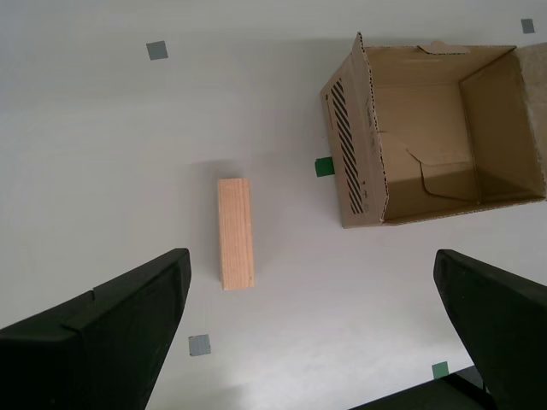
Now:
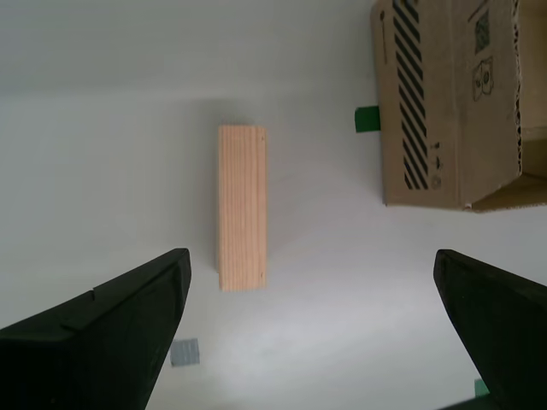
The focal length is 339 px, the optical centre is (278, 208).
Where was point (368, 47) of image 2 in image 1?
[321, 117]
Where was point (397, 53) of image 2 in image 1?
[337, 122]
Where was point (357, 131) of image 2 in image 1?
[318, 175]
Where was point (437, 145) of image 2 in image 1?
[364, 182]
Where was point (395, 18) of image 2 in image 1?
[333, 99]
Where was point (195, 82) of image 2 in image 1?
[200, 151]
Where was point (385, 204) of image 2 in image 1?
[343, 227]
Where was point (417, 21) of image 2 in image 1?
[344, 103]
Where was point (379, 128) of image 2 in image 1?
[334, 172]
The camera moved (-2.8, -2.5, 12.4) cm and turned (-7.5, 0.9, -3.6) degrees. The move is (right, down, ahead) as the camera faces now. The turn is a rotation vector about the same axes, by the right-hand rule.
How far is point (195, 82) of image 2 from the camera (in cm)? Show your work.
In image 1: (200, 151)
Lens distortion: small
Without the rotation = (200, 151) rotated by (7.5, -0.9, 3.6) degrees = (197, 99)
Disparity in y = 99 - 82 = 17 px
Pixels from centre = 99 - 208 = -109 px
Depth = (focal length * move down - pixels from centre * move ahead) / disparity = (339 * (-2.5) - (-109) * 12.4) / 17 = (-847.5 - (-1351.6)) / 17 = 504.1 / 17 = 29.7 cm
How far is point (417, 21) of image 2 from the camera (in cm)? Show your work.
In image 1: (344, 103)
Lens distortion: small
Without the rotation = (344, 103) rotated by (7.5, -0.9, 3.6) degrees = (350, 57)
Disparity in x = 350 - 417 = -67 px
Pixels from centre = 350 - 278 = 72 px
Depth = (focal length * move right - pixels from centre * move ahead) / disparity = (339 * (-2.8) - 72 * 12.4) / (-67) = (-949.2 - 892.8) / (-67) = -1842 / (-67) = 27.5 cm
